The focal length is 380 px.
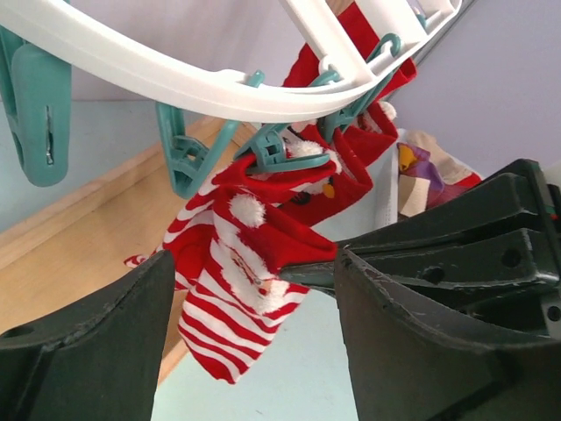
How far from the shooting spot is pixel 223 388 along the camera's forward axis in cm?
45.8

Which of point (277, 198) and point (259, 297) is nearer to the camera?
point (277, 198)

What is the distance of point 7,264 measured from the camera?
0.408m

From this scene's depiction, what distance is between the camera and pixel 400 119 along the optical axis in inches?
39.69

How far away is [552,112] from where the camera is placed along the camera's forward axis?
2.476 feet

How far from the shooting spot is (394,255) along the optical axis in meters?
0.194

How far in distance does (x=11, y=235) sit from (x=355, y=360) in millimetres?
418

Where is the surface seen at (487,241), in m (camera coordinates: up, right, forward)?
(-0.014, 0.091, 0.171)

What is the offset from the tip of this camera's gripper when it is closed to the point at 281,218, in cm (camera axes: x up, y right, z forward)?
(1.4, 1.1, 5.3)

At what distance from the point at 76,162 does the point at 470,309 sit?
0.536 meters

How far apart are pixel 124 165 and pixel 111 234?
96 mm

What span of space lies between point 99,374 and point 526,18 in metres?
0.949

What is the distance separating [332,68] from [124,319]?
0.428 feet

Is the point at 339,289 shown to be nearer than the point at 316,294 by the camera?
Yes

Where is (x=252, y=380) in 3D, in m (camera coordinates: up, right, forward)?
(-0.218, -0.036, 0.481)

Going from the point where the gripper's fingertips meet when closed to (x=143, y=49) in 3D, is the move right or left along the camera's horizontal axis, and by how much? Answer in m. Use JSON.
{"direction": "left", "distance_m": 0.028}

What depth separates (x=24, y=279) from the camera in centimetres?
41.2

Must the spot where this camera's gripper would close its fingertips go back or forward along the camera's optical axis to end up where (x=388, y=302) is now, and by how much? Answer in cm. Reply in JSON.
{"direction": "back", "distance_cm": 5.7}

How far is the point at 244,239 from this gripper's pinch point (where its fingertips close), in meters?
0.075

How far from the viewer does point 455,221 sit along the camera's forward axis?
0.185 metres

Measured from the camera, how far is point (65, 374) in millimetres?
63

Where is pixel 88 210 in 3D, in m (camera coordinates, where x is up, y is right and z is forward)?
(0.001, -0.254, 0.483)

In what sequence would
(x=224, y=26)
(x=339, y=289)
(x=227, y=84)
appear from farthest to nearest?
(x=224, y=26)
(x=339, y=289)
(x=227, y=84)

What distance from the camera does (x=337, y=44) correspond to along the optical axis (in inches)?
6.30

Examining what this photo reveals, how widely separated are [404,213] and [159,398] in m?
0.502

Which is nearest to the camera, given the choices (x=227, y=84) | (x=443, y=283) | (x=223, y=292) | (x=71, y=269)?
(x=227, y=84)

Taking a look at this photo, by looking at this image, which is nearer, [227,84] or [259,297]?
[227,84]
